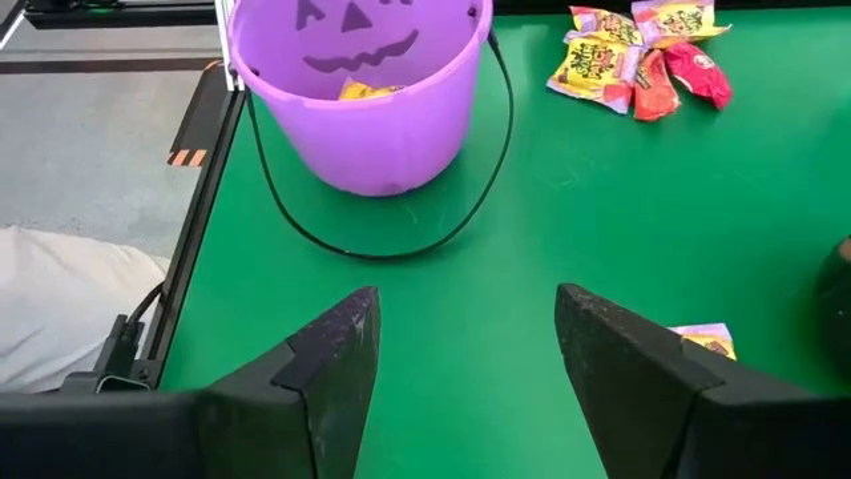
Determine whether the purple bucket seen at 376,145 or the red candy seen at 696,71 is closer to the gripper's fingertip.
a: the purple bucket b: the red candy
a: the purple bucket
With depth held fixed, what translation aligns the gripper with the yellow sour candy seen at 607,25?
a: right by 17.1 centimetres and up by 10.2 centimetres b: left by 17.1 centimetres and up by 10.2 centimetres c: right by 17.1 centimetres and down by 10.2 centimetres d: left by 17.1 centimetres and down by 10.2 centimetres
a: right by 17.1 centimetres and up by 10.2 centimetres
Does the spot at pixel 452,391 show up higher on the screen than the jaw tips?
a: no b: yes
a: no
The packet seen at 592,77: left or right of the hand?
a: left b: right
b: right
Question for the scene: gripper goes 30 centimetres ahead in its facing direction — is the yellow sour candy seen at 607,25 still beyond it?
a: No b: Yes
b: Yes
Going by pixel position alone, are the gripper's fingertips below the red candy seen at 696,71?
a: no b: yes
b: yes
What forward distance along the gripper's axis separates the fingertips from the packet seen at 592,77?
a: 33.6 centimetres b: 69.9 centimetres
a: 33.6 centimetres
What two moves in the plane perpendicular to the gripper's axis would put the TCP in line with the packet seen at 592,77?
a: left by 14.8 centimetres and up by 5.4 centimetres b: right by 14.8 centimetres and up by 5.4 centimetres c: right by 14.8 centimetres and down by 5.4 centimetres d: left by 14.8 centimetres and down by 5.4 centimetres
b: right by 14.8 centimetres and up by 5.4 centimetres
